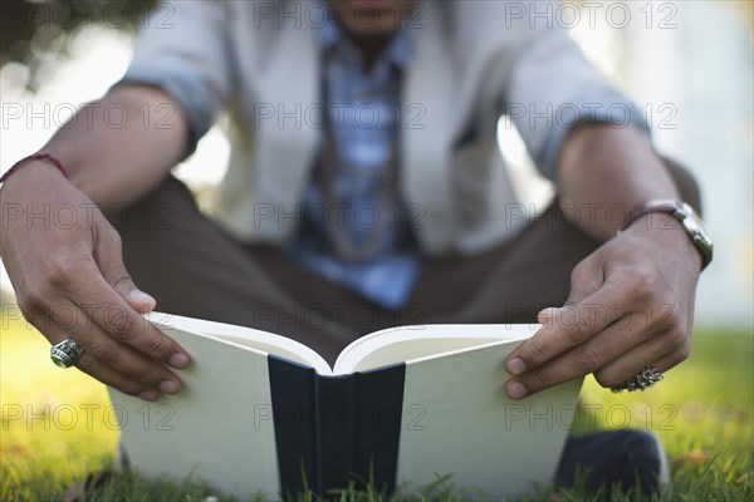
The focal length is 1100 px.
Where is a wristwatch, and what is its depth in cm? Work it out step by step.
Position in the image: (685, 221)
Endpoints: (646, 202), (714, 246)
Apparent span = sqrt((714 - 646)^2 + (246 - 202)^2) = 81 px
True span: about 5.0 cm
Depth = focal length * true span / apparent span = 1100 * 5.0 / 81 = 67.9 cm
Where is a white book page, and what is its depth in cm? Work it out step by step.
Position in the image: (424, 344)
Endpoints: (338, 357), (539, 326)
Apparent span = sqrt((539 - 338)^2 + (357 - 326)^2) = 203 px
True span: about 11.6 cm
Depth = focal length * true span / apparent span = 1100 * 11.6 / 203 = 62.9 cm
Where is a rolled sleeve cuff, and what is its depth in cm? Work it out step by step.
Position in the image: (588, 116)
Endpoints: (535, 160), (631, 102)
Apparent span = sqrt((631 - 535)^2 + (160 - 102)^2) = 112 px
True span: about 8.0 cm
Depth = focal length * true span / apparent span = 1100 * 8.0 / 112 = 78.6 cm
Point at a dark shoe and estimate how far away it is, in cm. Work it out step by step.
Position in the image: (615, 461)
Endpoints: (561, 459), (666, 463)
Apparent span = sqrt((666 - 561)^2 + (463 - 459)^2) = 105 px
True span: about 6.8 cm
Depth = focal length * true span / apparent span = 1100 * 6.8 / 105 = 71.2 cm
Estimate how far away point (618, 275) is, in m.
0.627
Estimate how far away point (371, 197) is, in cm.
100.0
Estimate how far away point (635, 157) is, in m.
0.756
